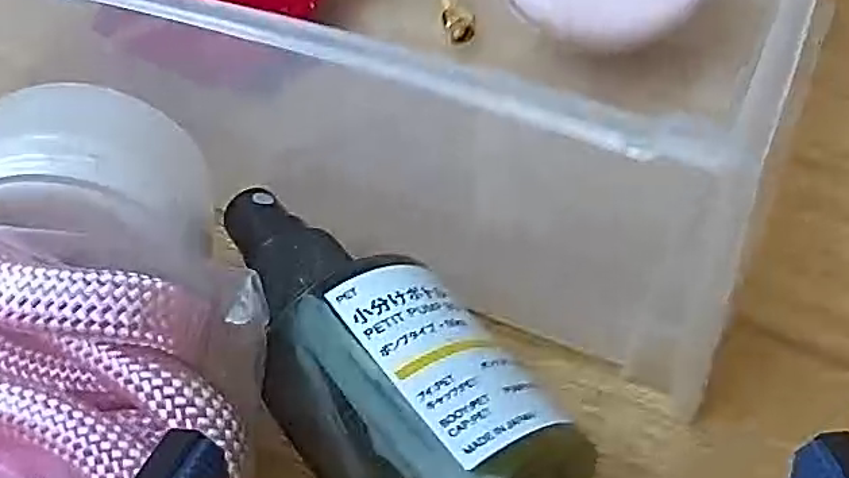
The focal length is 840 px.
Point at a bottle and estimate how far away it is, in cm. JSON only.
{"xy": [424, 431], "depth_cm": 12.5}
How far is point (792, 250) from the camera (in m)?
0.190
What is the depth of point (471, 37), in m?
0.241
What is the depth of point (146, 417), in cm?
13.2
